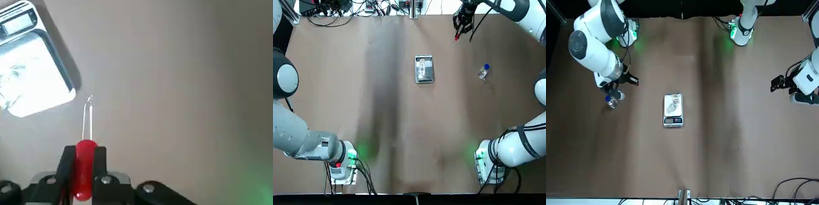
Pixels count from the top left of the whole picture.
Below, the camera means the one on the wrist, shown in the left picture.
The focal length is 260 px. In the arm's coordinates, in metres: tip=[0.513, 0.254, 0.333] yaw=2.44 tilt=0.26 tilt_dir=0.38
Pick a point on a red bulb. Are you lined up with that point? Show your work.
Red bulb: at (83, 177)
Spot straight below the gripper: (118, 38)
Gap right in the picture: about 0.004 m
Gap up in the picture: about 0.010 m, ignoring height (the point only appears below the landing spot because of the viewpoint)
Picture right, in the arm's axes = (cos(yaw), sin(yaw)) = (cos(2.44), sin(2.44)) = (-0.764, 0.645)
Picture up, in the arm's axes = (-sin(yaw), cos(yaw)) = (-0.645, -0.764)
Move = gap right * picture right + gap up * picture up = 0.004 * (-0.764, 0.645) + 0.010 * (-0.645, -0.764) = (-0.010, -0.005) m
Target = tip + move = (0.513, 0.254) + (-0.010, -0.005) = (0.503, 0.249) m
Length of the move = sqrt((-0.010)^2 + (-0.005)^2) = 0.011 m
Lined up (within 0.02 m)? 0.011 < 0.02, so yes
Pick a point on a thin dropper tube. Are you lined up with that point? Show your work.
Thin dropper tube: at (87, 121)
Spot straight below the gripper: (118, 38)
Gap right in the picture: about -0.062 m
Gap up in the picture: about -0.176 m
Picture right, in the arm's axes = (cos(yaw), sin(yaw)) = (cos(2.44), sin(2.44)) = (-0.764, 0.645)
Picture up, in the arm's axes = (-sin(yaw), cos(yaw)) = (-0.645, -0.764)
Move = gap right * picture right + gap up * picture up = -0.062 * (-0.764, 0.645) + (-0.176) * (-0.645, -0.764) = (0.161, 0.094) m
Target = tip + move = (0.513, 0.254) + (0.161, 0.094) = (0.674, 0.348) m
Length of the move = sqrt(0.161^2 + 0.094^2) = 0.186 m
Lined up (within 0.02 m)? 0.186 >= 0.02, so no
